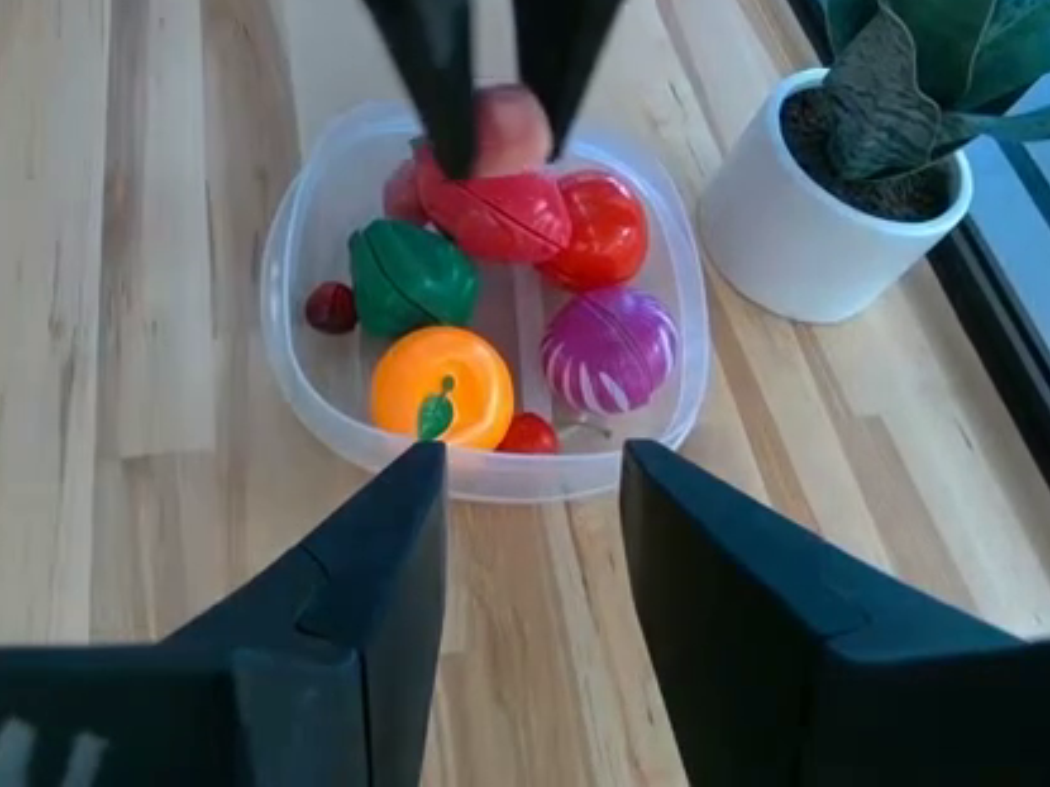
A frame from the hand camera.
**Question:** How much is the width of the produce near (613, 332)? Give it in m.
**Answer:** 0.053 meters

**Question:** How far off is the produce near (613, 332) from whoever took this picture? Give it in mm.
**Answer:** 318 millimeters

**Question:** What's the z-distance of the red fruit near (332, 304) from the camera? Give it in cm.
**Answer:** 33.4 centimeters

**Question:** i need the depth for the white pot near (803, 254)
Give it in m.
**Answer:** 0.366 meters

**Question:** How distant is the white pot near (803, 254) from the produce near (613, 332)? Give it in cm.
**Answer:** 11.1 centimeters

